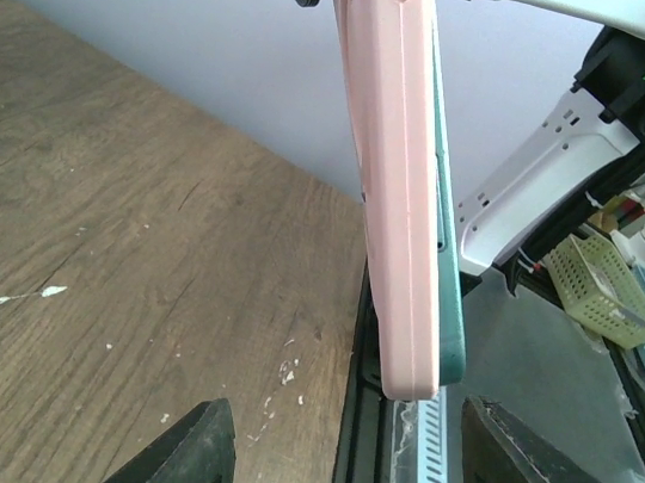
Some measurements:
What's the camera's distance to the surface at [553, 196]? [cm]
Approximately 42cm
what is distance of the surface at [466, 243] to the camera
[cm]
Approximately 47cm
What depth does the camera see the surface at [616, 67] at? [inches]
Approximately 15in
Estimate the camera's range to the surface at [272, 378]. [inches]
Approximately 18in
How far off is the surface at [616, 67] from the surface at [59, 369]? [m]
Approximately 0.51m
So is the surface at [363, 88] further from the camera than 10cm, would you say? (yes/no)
No
